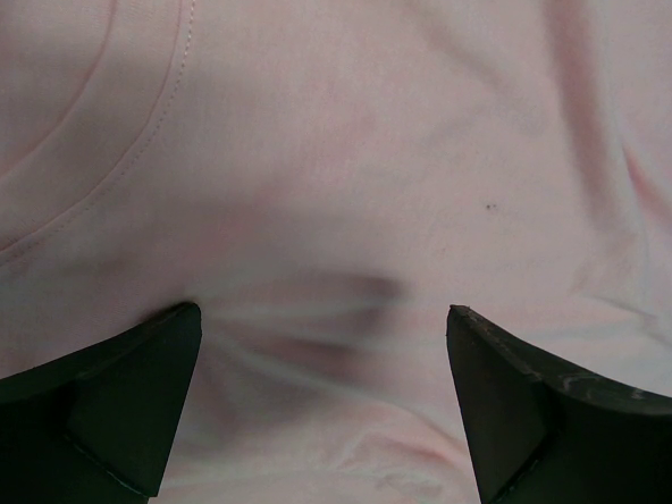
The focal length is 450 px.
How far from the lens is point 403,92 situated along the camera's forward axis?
0.147m

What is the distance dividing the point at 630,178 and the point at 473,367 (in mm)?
138

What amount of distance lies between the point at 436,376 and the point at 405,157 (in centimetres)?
10.7

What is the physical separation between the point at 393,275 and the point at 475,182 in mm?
47

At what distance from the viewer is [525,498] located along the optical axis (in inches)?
3.38

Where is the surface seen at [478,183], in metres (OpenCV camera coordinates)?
(0.054, -0.026, 0.171)

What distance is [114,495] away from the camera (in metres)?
0.094

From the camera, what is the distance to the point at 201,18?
0.120 meters

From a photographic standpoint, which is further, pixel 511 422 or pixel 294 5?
pixel 294 5

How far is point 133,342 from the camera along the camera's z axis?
106 millimetres

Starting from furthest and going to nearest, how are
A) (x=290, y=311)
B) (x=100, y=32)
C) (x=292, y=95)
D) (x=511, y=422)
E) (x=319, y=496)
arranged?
(x=319, y=496), (x=290, y=311), (x=292, y=95), (x=100, y=32), (x=511, y=422)

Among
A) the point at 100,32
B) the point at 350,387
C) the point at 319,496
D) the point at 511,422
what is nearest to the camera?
the point at 511,422

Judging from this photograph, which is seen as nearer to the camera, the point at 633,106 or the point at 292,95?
the point at 292,95

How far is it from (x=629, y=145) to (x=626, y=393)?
156 mm

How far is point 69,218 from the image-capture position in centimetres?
12.7

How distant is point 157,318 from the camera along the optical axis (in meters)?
0.126

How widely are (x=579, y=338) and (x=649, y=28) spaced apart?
0.479 feet

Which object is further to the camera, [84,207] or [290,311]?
[290,311]

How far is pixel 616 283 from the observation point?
22.6cm

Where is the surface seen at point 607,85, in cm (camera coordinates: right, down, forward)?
(10.7, -6.5, 17.4)

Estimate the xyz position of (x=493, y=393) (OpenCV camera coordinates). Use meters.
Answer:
(0.037, 0.033, 0.103)

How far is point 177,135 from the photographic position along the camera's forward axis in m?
0.129

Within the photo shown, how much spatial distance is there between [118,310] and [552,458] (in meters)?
0.128
